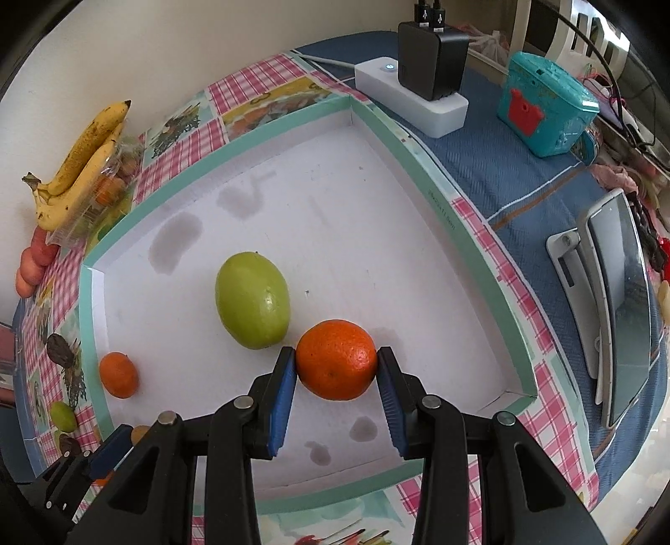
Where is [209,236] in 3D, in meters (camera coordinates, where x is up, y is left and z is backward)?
(0.038, 0.091, -0.169)

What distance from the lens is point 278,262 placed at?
0.156 metres

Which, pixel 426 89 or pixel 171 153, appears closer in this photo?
pixel 426 89

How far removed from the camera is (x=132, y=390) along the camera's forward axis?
13.7cm

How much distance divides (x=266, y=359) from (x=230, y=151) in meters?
0.148

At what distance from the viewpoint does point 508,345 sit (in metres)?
0.110

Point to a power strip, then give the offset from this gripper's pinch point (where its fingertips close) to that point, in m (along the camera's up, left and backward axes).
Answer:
(413,101), offset (0.188, -0.063, -0.032)

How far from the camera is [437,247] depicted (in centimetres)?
14.4

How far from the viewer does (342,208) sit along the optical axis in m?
0.159

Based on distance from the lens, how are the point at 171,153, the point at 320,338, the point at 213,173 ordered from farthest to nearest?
1. the point at 171,153
2. the point at 213,173
3. the point at 320,338

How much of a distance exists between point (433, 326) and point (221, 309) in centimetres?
11.3

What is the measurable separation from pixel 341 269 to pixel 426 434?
0.103m

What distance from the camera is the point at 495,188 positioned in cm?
15.2

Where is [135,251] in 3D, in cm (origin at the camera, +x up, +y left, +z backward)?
(3.3, 17.9, -18.0)

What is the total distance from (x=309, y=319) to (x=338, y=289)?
0.93 inches

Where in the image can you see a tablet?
(616, 302)

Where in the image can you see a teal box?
[545, 105]

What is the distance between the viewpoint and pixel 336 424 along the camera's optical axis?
128 millimetres

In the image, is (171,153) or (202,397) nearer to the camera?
(202,397)

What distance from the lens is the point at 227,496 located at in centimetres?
4.0

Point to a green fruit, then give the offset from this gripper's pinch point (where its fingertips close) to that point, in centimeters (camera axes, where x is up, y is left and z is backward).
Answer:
(252,300), offset (3.1, 3.8, 1.5)
